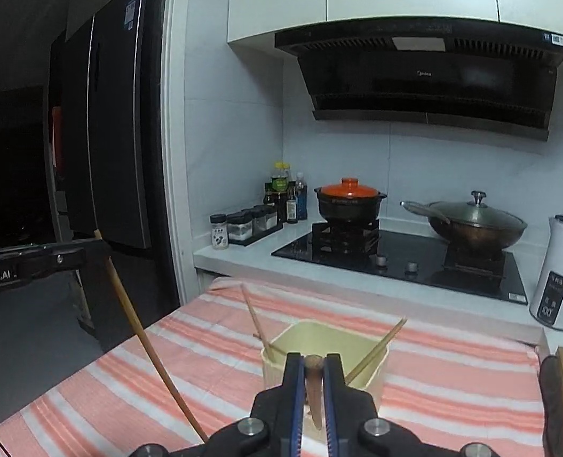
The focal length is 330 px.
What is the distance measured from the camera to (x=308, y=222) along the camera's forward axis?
1366 millimetres

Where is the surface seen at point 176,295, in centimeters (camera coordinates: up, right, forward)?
(-21.8, -35.9, 105.5)

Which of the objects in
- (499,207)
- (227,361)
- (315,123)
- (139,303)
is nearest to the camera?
(227,361)

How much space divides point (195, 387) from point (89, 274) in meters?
1.317

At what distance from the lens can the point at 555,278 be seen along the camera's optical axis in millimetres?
511

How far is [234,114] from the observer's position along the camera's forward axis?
114.2 centimetres

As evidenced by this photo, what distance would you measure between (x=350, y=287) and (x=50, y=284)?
327.2 cm

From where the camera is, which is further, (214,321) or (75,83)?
(75,83)

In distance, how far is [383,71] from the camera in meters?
0.979

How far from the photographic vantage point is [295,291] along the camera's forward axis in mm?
832

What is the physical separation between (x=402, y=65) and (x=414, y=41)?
5.06 inches

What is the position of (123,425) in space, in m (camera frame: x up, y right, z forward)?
(-0.311, -0.274, 0.425)

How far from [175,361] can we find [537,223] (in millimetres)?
1246

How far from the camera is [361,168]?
50.90 inches

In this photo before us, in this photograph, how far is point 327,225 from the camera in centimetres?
109.3

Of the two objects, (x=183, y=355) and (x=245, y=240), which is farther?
(x=245, y=240)

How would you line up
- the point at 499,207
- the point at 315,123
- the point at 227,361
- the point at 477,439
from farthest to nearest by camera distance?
the point at 315,123, the point at 499,207, the point at 227,361, the point at 477,439

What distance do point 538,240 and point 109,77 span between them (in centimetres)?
173.7

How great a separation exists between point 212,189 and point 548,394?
1.087 m

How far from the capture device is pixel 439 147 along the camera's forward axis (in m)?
1.101

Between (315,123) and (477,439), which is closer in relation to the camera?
(477,439)

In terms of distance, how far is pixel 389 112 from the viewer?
3.678ft

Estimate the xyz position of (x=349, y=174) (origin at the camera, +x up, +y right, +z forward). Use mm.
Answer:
(226, 275, 1326)
